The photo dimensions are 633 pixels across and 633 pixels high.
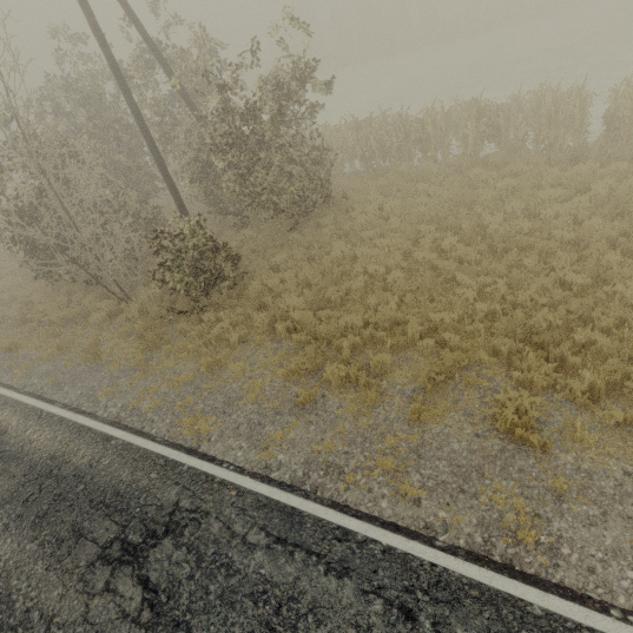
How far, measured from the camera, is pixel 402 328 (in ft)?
28.5

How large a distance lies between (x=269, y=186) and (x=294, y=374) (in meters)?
6.72

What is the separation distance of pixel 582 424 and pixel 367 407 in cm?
349

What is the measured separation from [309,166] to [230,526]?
10134mm

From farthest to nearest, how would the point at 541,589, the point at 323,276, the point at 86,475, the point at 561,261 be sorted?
the point at 323,276 > the point at 561,261 > the point at 86,475 > the point at 541,589

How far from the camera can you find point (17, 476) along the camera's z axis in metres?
8.17

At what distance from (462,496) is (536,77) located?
2444 centimetres

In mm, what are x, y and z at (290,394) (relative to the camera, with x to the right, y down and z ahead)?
(-536, 1672, 8002)

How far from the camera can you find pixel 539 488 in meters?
5.19

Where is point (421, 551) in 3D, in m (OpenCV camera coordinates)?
(1.43, 3.18, 4.91)

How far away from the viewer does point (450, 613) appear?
14.1 ft

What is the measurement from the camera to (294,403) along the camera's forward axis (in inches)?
306

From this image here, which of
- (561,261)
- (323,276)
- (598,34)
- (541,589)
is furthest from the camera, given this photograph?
(598,34)

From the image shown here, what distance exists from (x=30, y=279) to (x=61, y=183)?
7.34 meters

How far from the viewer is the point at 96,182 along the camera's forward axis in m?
16.7

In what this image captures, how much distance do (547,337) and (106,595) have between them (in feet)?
27.4

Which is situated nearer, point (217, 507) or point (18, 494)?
point (217, 507)

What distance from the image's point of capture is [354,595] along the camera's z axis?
4712 millimetres

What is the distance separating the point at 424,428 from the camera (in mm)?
6459

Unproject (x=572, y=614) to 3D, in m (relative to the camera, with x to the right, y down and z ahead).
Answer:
(2.88, 3.36, 3.98)

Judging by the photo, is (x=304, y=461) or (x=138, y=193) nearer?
(x=304, y=461)

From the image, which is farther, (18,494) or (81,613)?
(18,494)
